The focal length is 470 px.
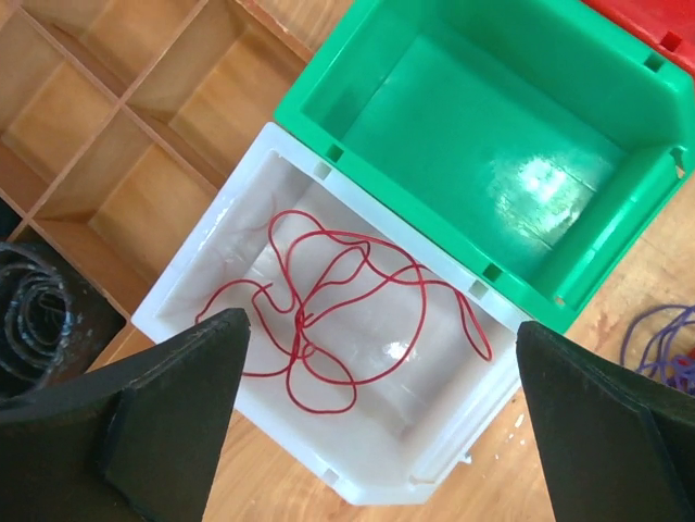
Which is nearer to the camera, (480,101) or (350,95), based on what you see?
(350,95)

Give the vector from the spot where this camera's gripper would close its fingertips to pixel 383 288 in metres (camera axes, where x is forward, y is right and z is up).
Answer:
(0.142, 0.012, 0.003)

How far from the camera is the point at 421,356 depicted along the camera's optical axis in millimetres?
287

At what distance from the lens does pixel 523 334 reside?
13.6 centimetres

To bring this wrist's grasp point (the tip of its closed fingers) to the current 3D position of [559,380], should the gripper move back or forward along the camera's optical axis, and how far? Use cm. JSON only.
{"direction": "back", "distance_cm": 4.1}

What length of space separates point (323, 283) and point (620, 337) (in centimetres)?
18.3

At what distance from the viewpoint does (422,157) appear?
283 millimetres

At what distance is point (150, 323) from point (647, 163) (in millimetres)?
261

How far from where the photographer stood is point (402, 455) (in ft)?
0.879

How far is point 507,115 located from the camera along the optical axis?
273 mm

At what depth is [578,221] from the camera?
0.265m

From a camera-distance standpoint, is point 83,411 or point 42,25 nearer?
point 83,411

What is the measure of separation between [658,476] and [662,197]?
20.7cm

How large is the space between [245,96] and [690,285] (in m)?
0.292

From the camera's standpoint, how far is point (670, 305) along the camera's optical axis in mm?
259

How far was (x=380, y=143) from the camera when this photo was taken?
11.30 inches

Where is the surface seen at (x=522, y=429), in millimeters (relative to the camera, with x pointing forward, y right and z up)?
(278, 108, -103)

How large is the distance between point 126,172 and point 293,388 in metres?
0.176

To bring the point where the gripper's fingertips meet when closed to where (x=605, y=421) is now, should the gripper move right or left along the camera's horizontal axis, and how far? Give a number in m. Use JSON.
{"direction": "right", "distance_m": 0.038}

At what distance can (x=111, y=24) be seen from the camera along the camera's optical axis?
0.314 m

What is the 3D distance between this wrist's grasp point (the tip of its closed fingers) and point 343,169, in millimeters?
90

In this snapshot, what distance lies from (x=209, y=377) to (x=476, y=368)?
17.4cm

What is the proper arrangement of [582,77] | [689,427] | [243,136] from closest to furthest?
[689,427] → [582,77] → [243,136]

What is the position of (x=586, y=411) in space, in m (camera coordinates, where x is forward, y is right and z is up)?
(0.092, 0.049, -0.031)

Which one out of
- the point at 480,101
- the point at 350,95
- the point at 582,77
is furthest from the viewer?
the point at 480,101

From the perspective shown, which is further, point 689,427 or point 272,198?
point 272,198

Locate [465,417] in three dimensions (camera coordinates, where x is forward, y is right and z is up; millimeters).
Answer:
(242, 62, -82)
